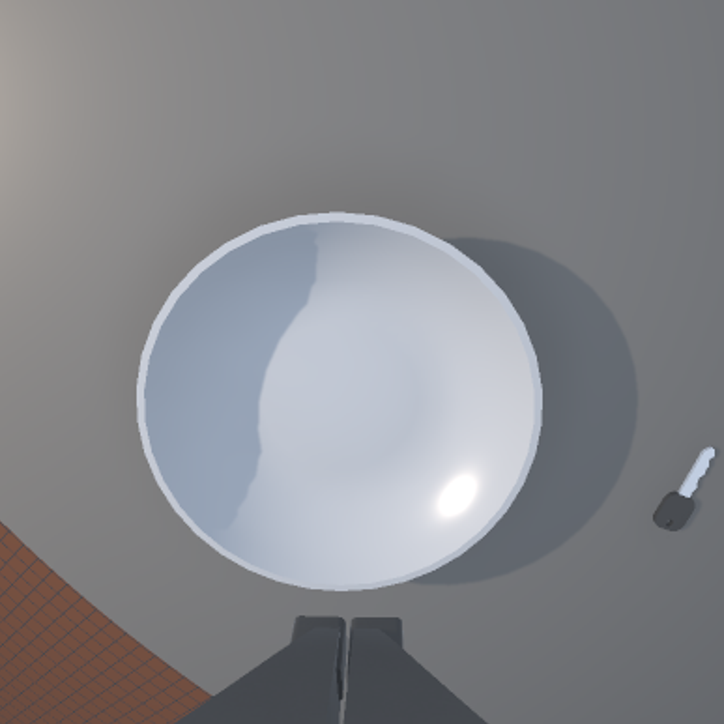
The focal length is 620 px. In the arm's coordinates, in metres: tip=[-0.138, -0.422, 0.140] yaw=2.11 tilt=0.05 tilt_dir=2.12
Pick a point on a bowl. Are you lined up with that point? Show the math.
Bowl: at (339, 401)
Going straight down, the gripper lands at: (351, 393)
Error right in the image ≈ -0.005 m
Error up in the image ≈ -0.003 m
Image right, in the arm's axes = (cos(yaw), sin(yaw)) = (cos(2.11), sin(2.11)) = (-0.513, 0.858)
Image up, in the arm's axes = (-sin(yaw), cos(yaw)) = (-0.858, -0.513)
Move = error right × image right + error up × image up = -0.005 × (-0.513, 0.858) + (-0.003) × (-0.858, -0.513) = (0.005, -0.003) m
Target = tip + move = (-0.138, -0.422) + (0.005, -0.003) = (-0.133, -0.425) m
Length of the move = √(0.005² + (-0.003)²) = 0.006 m
Lined up (within 0.02 m)? 0.006 < 0.02, so yes
